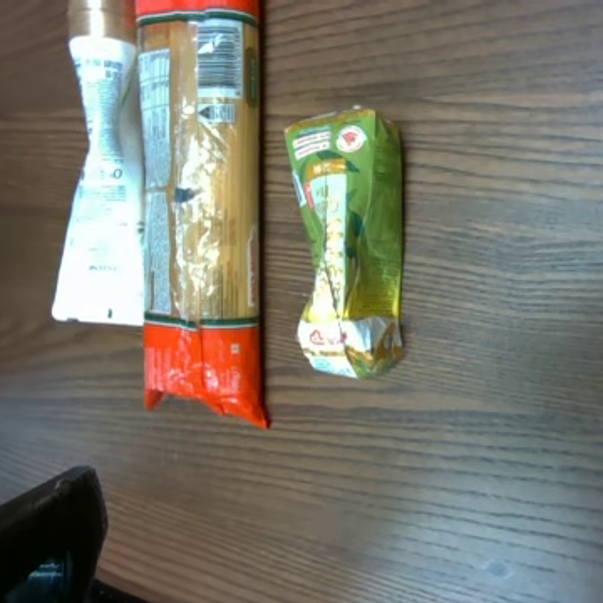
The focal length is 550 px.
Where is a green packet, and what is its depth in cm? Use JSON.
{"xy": [344, 144], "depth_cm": 27.3}
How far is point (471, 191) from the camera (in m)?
0.293
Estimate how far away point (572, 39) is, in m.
0.268
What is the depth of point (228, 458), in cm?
37.3
